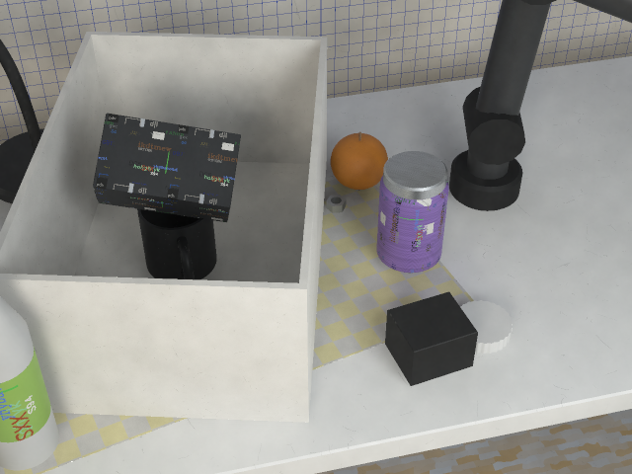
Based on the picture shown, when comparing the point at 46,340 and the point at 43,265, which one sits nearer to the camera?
the point at 46,340

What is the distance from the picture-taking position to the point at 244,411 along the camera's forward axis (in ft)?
2.89

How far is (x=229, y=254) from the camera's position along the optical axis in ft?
3.44

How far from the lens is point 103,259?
1.04 metres

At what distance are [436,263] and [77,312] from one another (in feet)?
1.29

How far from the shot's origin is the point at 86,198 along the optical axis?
3.480 ft

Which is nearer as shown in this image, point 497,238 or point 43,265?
point 43,265

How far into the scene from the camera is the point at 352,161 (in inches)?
42.91

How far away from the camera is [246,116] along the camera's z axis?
1121mm

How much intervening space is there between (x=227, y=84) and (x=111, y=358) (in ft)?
1.25

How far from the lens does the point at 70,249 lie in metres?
1.01

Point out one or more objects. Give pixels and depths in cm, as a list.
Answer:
- box (166, 168): 92.2 cm
- cap (489, 325): 95.6 cm

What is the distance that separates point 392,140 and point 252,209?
0.21m

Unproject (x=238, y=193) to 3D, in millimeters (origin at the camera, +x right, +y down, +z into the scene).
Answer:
(-88, -50, 1123)

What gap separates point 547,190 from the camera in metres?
1.13

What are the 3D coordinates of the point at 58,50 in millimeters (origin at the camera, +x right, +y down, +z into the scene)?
(-339, -245, 1299)

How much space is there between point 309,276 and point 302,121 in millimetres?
350

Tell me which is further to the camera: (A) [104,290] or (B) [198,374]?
(B) [198,374]
